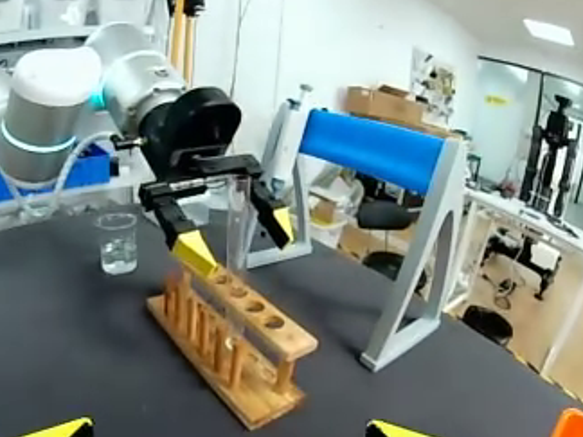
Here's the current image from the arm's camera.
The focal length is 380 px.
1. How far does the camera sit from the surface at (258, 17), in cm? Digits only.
275.3
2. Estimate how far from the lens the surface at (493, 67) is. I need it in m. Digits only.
5.166
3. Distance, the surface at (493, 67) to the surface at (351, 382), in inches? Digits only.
250.7
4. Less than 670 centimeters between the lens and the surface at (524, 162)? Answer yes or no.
Yes.
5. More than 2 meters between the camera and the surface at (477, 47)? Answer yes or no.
Yes.
